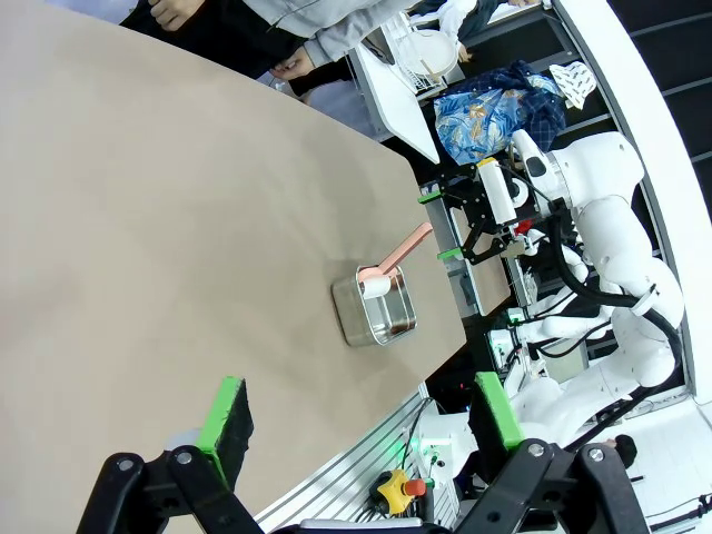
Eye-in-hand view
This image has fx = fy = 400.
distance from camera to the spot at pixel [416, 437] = 100.4 cm.
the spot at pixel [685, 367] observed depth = 337.6 cm.
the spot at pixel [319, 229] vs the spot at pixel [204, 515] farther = The spot at pixel [319, 229].
